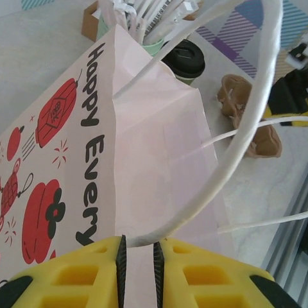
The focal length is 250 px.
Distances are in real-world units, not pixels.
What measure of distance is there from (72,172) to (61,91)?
8.0cm

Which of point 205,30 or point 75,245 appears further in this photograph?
point 205,30

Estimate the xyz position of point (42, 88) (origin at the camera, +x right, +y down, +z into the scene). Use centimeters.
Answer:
(-21.0, -12.4, 46.2)

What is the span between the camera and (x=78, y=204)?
136mm

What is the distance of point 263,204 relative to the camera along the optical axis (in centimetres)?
51.5

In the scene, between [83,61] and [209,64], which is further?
[209,64]

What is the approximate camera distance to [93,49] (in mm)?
182

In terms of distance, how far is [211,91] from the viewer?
624mm

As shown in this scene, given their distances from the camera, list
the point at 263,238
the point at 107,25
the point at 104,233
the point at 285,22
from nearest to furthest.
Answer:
1. the point at 104,233
2. the point at 107,25
3. the point at 263,238
4. the point at 285,22

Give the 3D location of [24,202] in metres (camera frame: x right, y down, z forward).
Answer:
(-0.098, 0.037, 0.184)

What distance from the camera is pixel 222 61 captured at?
703 mm

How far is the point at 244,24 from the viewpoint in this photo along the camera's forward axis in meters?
0.717

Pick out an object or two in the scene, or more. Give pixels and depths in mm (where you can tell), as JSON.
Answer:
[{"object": "white handle cord", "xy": [239, 135]}, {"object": "black lid", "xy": [186, 58], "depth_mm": 449}]

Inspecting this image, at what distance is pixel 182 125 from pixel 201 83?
1.393 ft

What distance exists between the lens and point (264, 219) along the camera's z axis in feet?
1.633

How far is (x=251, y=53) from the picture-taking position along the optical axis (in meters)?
0.752

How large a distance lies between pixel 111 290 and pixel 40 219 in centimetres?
11.9

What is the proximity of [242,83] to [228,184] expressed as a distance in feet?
0.842
